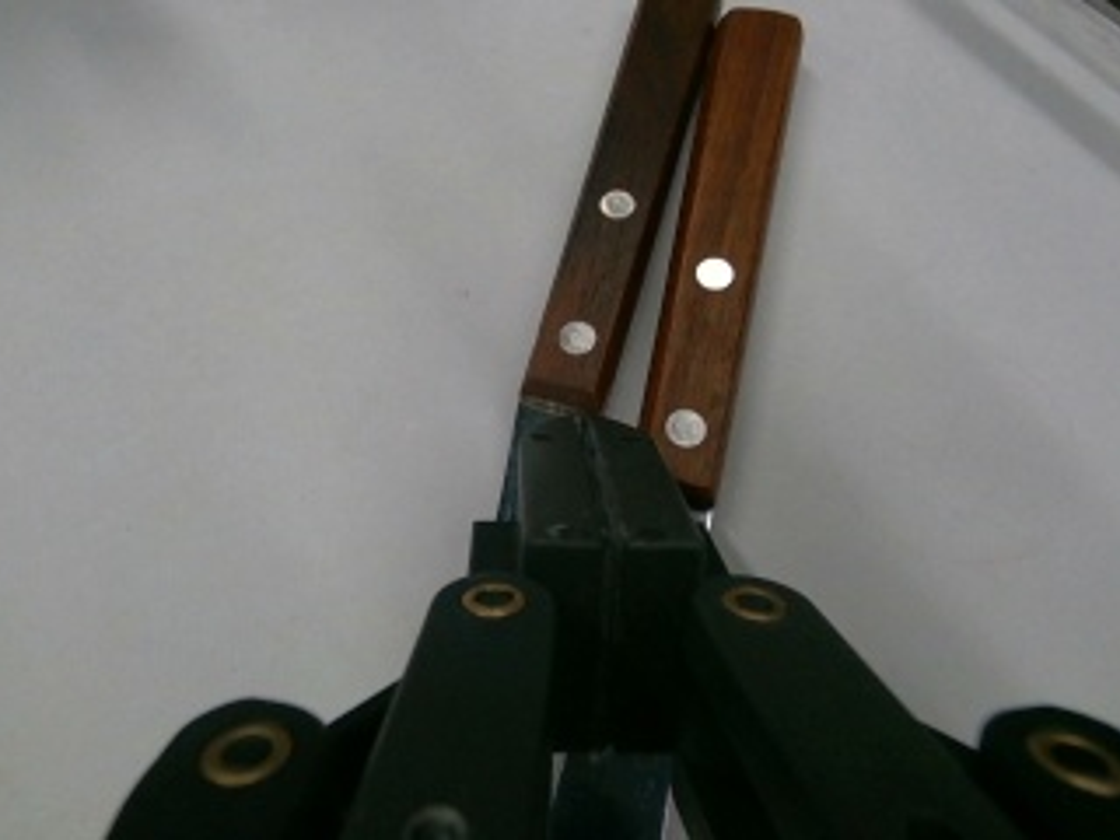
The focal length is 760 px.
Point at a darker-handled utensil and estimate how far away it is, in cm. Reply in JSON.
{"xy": [621, 229], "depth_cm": 12.6}
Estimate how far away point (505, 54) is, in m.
0.157
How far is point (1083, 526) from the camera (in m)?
0.112
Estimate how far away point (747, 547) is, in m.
0.113
